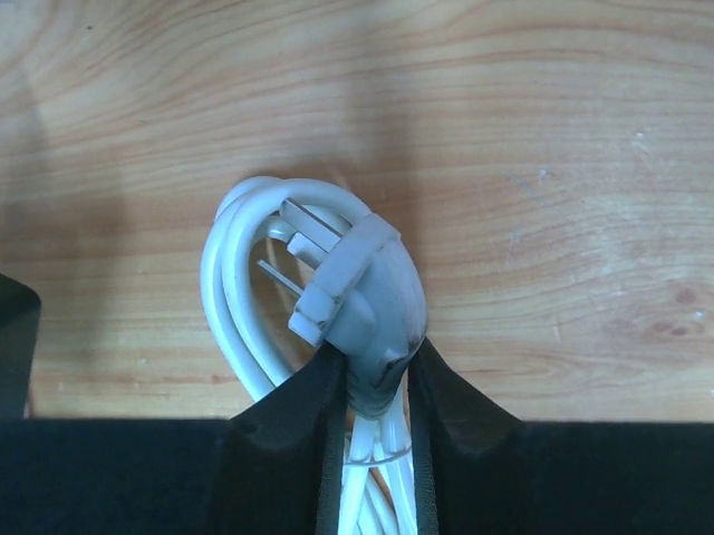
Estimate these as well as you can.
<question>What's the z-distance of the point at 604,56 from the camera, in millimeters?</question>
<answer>115</answer>
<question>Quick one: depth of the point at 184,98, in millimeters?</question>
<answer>139</answer>
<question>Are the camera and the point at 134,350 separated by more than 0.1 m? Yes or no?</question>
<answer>yes</answer>
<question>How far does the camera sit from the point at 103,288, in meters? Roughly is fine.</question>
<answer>0.17</answer>
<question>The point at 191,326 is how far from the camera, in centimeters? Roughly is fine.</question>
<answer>17</answer>
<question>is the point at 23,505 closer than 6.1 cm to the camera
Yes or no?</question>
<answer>yes</answer>
